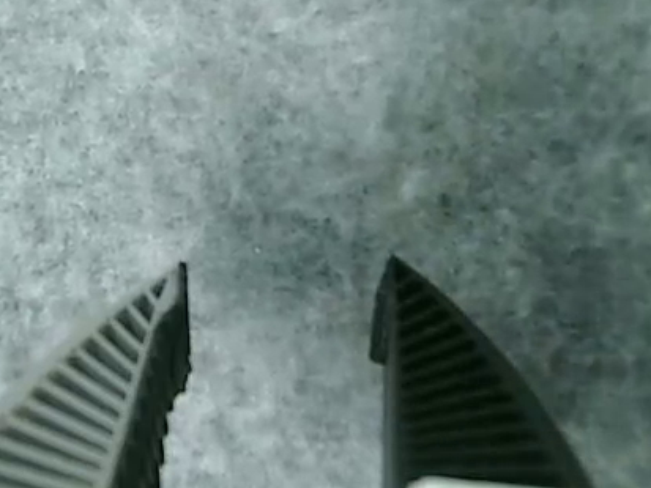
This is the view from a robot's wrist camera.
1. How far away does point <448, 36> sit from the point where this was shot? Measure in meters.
0.113 m.
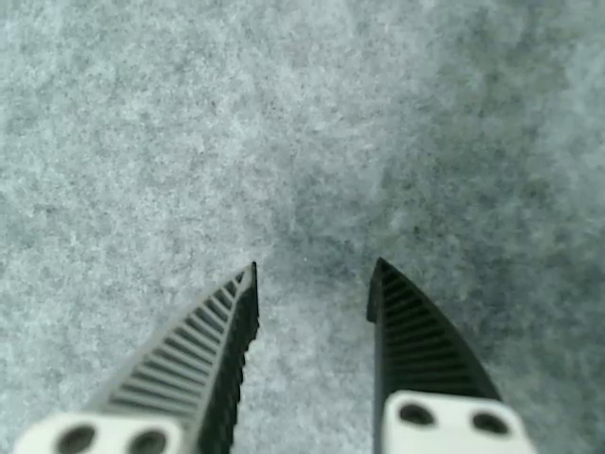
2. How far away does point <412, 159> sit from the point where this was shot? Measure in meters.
0.114 m.
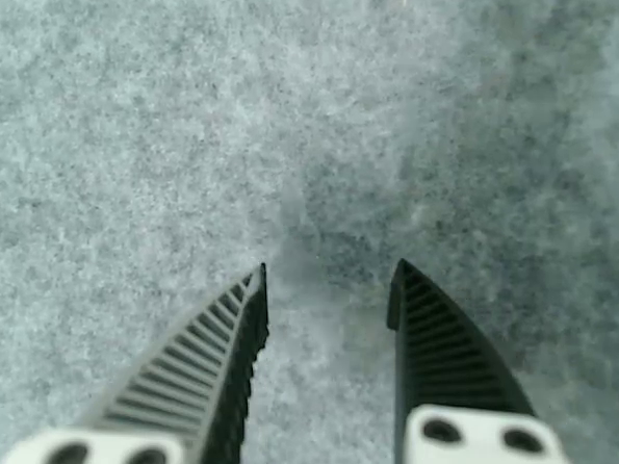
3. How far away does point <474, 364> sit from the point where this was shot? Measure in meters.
0.090 m.
